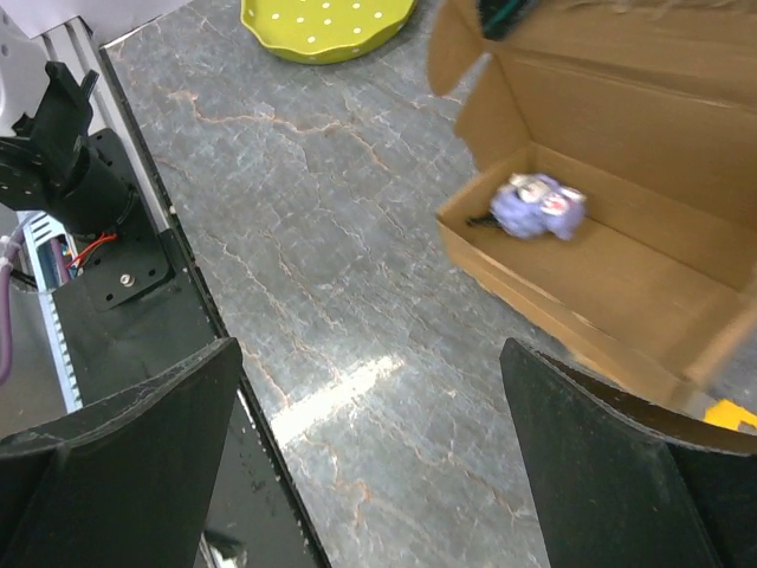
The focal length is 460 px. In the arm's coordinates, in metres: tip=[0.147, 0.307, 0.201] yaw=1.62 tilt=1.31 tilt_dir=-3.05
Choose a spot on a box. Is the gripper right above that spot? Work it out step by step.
Box: at (632, 105)
Going straight down, the gripper lands at: (413, 431)
Error right in the image ≈ 0.124 m
Error up in the image ≈ 0.130 m
Image right, in the arm's axes = (cos(yaw), sin(yaw)) = (cos(1.62), sin(1.62)) = (-0.049, 0.999)
Image up, in the arm's axes = (-sin(yaw), cos(yaw)) = (-0.999, -0.049)
Move = error right * image right + error up * image up = 0.124 * (-0.049, 0.999) + 0.130 * (-0.999, -0.049) = (-0.136, 0.118) m
New position = tip + move = (0.147, 0.307) + (-0.136, 0.118) = (0.011, 0.425) m
Distance to move = sqrt((-0.136)^2 + 0.118^2) = 0.180 m
Lined up (within 0.02 m)? 0.180 >= 0.02, so no
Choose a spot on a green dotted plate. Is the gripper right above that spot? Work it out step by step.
Green dotted plate: at (316, 32)
Going straight down, the gripper lands at: (413, 431)
Error right in the image ≈ -0.083 m
Error up in the image ≈ 0.393 m
Image right, in the arm's axes = (cos(yaw), sin(yaw)) = (cos(1.62), sin(1.62)) = (-0.049, 0.999)
Image up, in the arm's axes = (-sin(yaw), cos(yaw)) = (-0.999, -0.049)
Move = error right * image right + error up * image up = -0.083 * (-0.049, 0.999) + 0.393 * (-0.999, -0.049) = (-0.389, -0.102) m
New position = tip + move = (0.147, 0.307) + (-0.389, -0.102) = (-0.242, 0.205) m
Distance to move = sqrt((-0.389)^2 + (-0.102)^2) = 0.402 m
Lined up (within 0.02 m)? 0.402 >= 0.02, so no
